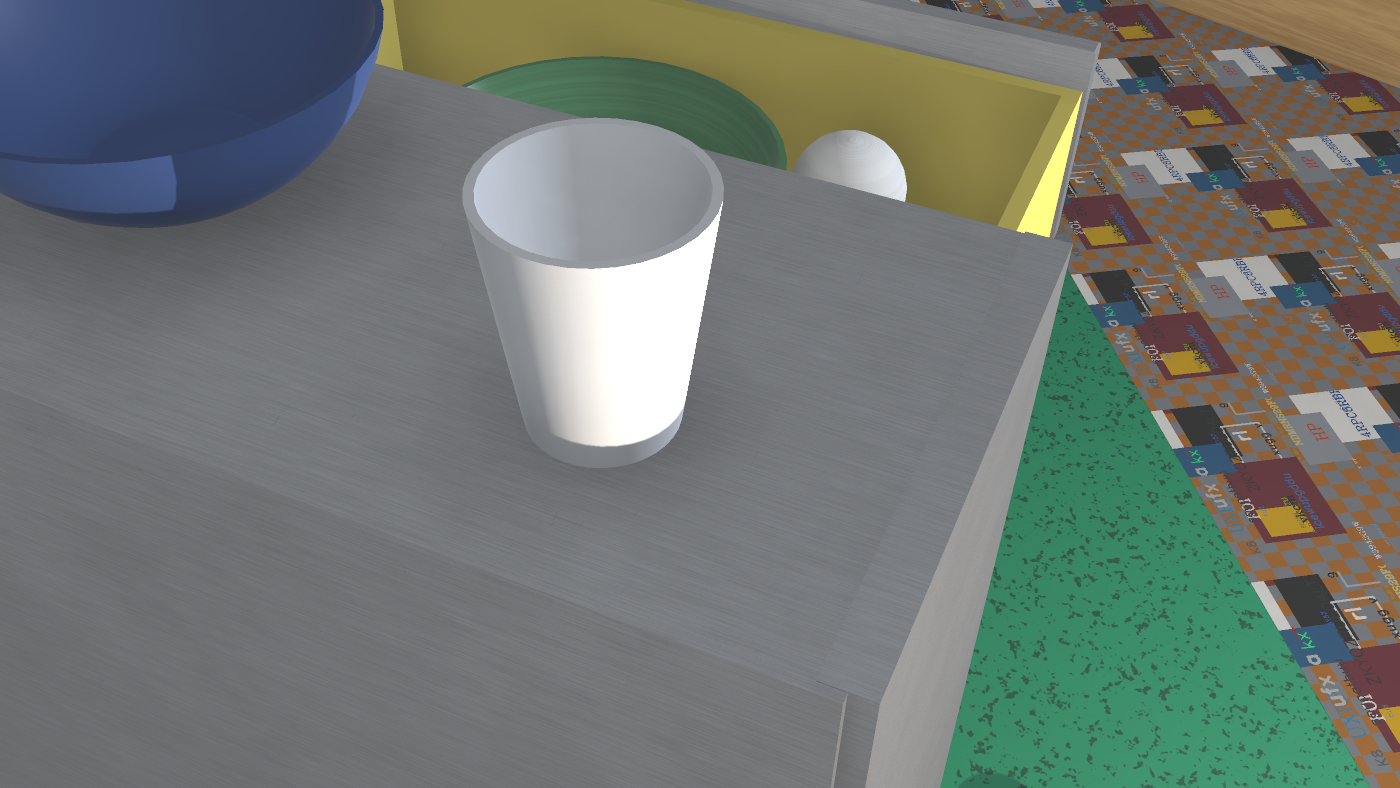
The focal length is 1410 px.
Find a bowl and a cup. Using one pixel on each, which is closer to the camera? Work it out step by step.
Bowl: pixel (172, 101), depth ~ 54.7 cm
Cup: pixel (596, 317), depth ~ 36.4 cm
Depths: 36.4 < 54.7
Closer to the camera: cup
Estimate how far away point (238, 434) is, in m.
0.422
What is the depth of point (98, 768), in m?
0.615
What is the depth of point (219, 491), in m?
0.419
